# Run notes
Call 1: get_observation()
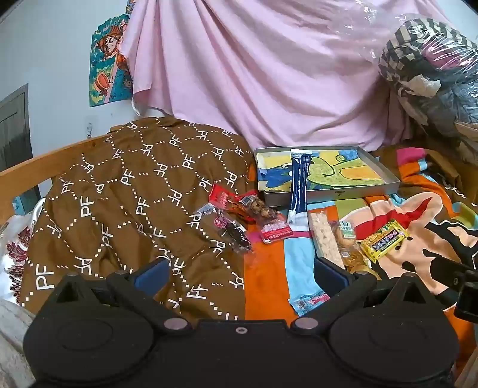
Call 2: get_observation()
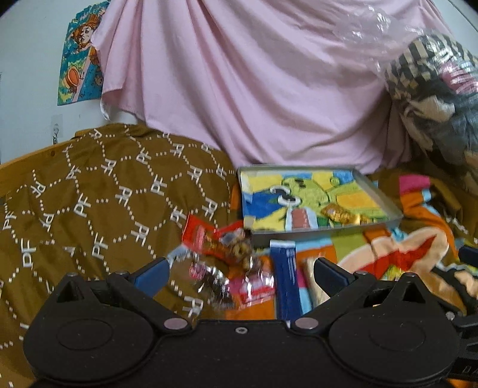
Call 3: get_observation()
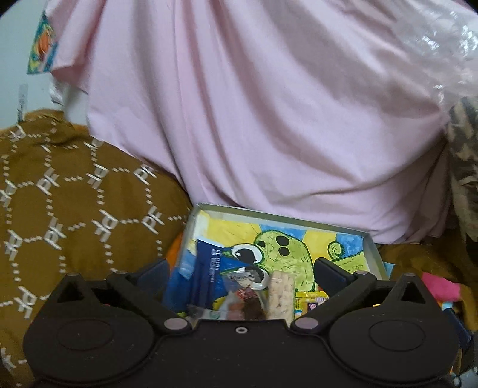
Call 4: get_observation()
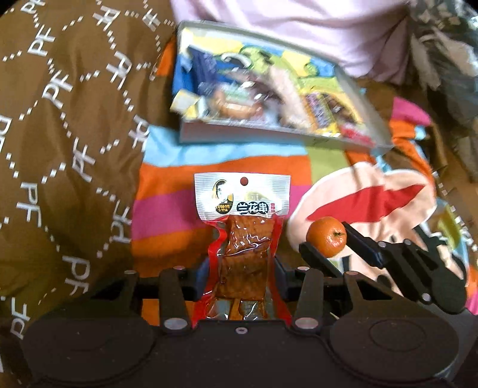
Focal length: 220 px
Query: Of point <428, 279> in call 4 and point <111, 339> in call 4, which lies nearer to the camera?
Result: point <111, 339> in call 4
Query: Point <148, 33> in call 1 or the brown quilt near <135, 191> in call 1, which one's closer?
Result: brown quilt near <135, 191> in call 1
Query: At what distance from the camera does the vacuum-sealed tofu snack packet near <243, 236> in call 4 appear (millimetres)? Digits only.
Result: 146
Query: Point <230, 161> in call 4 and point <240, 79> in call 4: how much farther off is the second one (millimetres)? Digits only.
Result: 41
